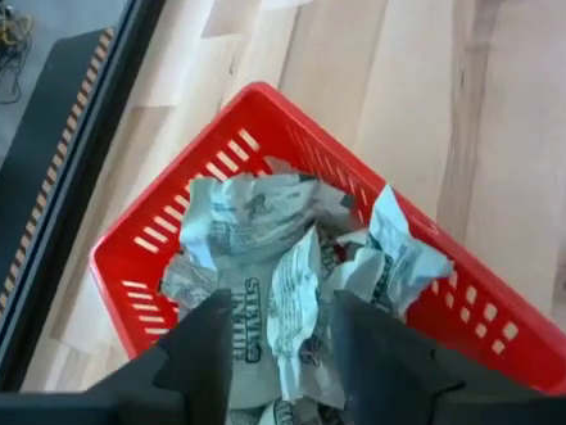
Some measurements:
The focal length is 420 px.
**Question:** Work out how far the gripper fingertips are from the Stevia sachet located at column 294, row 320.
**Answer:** Looks like 0.024 meters.

